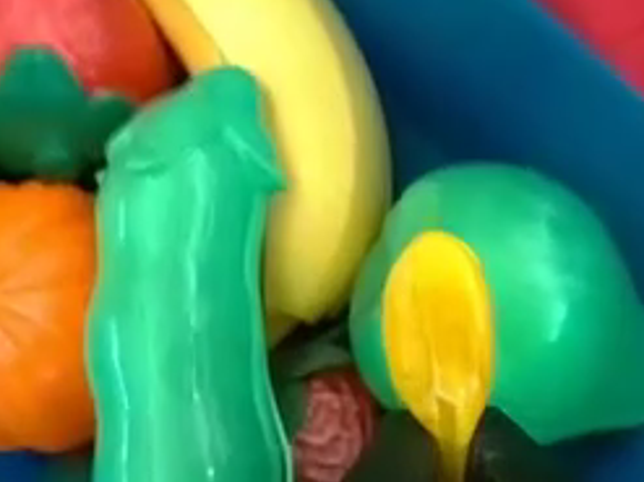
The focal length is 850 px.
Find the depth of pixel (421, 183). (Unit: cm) About 14.4 centimeters
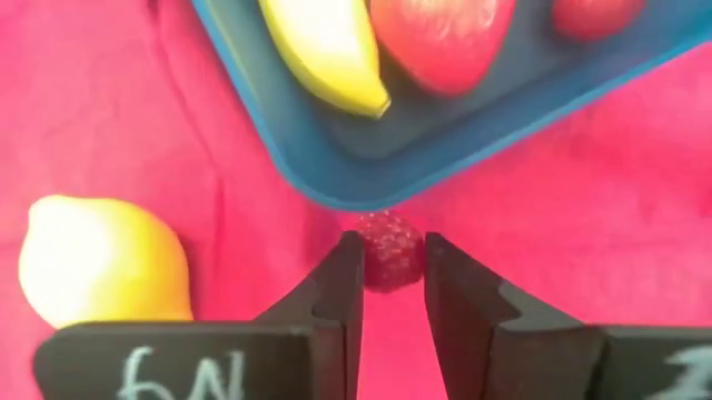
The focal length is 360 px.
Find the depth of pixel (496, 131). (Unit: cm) About 8.6 centimeters
